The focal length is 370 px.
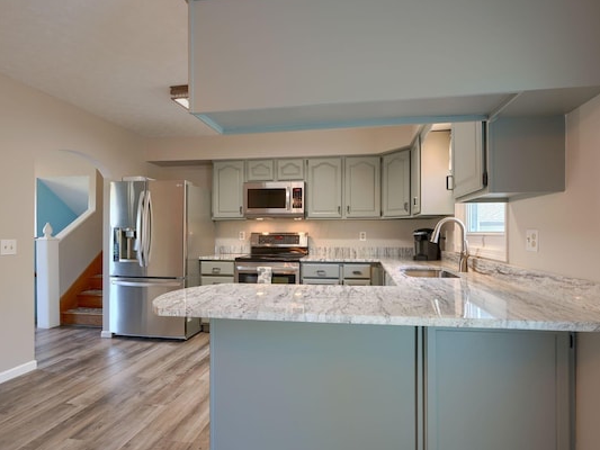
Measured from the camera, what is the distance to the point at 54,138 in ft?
10.9

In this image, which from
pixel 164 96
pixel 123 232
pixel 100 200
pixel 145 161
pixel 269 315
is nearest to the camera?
pixel 269 315

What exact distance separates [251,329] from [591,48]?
5.13 ft

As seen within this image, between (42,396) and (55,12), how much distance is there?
2531 millimetres

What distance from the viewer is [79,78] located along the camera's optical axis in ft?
9.70

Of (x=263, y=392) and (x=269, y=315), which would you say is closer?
(x=269, y=315)

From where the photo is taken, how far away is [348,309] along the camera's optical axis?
4.18 ft

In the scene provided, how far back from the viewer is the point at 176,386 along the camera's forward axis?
272 centimetres

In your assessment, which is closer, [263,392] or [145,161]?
[263,392]

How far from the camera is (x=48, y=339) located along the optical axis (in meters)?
3.91

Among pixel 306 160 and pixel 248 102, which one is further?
pixel 306 160

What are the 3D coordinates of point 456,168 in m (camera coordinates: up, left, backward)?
(0.33, -0.91, -2.20)

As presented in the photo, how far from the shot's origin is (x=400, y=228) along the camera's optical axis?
4604 millimetres

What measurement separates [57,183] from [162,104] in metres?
3.54

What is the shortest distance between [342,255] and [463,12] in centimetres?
353

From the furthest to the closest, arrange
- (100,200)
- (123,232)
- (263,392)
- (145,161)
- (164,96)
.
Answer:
(100,200)
(145,161)
(123,232)
(164,96)
(263,392)

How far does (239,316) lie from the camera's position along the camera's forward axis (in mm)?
1239

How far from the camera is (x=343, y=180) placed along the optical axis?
4.38m

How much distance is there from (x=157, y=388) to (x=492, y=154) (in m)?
2.64

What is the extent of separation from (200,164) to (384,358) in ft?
13.6

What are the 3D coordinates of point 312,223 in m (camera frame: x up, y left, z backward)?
(0.02, -0.15, -4.72)

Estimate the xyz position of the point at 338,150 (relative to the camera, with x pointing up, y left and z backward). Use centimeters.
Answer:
(87, -44, -431)

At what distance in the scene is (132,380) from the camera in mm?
2822
